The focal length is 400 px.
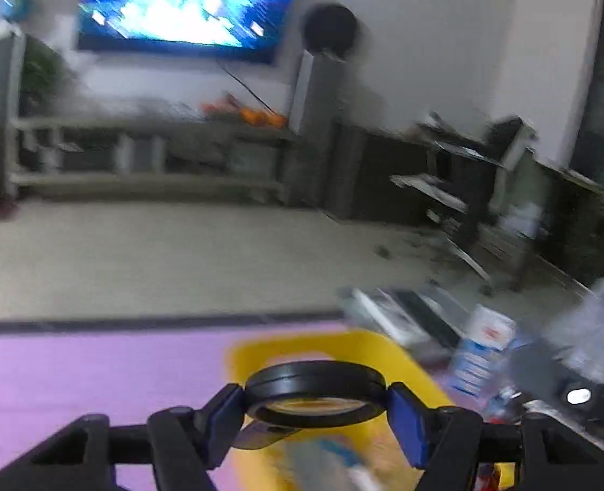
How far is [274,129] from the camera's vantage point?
2.296 metres

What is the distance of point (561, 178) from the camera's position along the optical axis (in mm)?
1860

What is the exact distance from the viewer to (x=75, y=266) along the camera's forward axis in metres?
1.446

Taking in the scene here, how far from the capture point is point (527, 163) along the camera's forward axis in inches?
66.09

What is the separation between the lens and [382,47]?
2.447 m

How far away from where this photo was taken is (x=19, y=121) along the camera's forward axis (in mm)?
1716

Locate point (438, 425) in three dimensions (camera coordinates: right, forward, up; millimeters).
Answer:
(36, 94, -47)

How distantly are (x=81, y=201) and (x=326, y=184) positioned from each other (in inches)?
60.36

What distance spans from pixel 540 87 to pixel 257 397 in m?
3.234

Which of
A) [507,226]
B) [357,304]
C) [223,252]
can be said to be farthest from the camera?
[507,226]

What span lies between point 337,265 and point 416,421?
1.793 m

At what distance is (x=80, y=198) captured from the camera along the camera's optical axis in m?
2.129

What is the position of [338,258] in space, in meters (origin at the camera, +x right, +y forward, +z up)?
(0.181, 1.962, -0.065)

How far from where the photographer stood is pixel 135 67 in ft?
6.660

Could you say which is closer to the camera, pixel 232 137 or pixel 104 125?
pixel 104 125

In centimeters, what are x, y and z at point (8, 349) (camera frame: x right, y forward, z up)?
(-41.2, 42.8, -12.9)

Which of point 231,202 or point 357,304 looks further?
point 231,202

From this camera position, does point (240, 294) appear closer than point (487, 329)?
No

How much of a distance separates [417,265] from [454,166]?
670 millimetres

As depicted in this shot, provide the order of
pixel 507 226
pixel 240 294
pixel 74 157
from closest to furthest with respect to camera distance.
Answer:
1. pixel 240 294
2. pixel 74 157
3. pixel 507 226

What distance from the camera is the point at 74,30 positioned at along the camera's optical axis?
5.855 ft

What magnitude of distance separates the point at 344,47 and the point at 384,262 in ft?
4.627

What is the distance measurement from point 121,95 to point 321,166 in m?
1.324
